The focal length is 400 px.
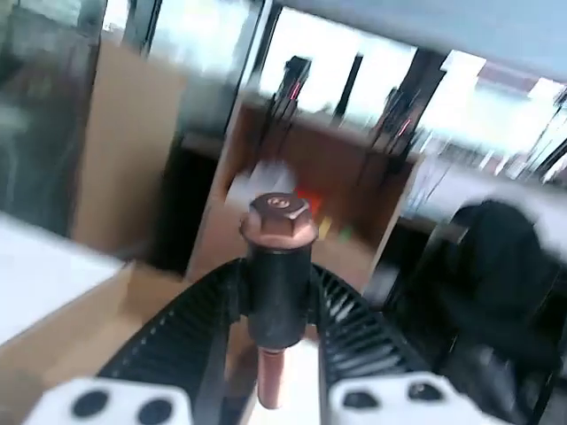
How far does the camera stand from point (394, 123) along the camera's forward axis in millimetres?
1048

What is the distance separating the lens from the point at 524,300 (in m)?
1.733

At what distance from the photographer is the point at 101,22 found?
1263 mm

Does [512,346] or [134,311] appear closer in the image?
[134,311]

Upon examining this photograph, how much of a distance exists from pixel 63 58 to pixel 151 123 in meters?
0.382

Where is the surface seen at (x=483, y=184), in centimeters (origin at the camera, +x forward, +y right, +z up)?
(187.7, 89.7, 13.2)

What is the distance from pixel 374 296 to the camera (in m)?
2.003

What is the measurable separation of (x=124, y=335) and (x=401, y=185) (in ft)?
3.012

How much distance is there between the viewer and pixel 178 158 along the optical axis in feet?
5.555

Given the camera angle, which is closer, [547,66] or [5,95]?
[5,95]

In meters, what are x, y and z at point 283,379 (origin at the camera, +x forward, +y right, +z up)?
(0.144, -0.003, -0.060)

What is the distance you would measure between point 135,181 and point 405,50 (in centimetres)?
135.9

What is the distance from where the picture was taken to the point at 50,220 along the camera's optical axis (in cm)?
113.5

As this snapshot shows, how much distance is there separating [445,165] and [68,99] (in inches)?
61.54

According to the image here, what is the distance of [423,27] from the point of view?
1.637 metres

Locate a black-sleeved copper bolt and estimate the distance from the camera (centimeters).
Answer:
[276, 266], 12.0 centimeters

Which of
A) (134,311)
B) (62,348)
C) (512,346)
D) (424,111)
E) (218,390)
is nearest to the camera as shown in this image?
(218,390)

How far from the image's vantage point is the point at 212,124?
1.994 meters
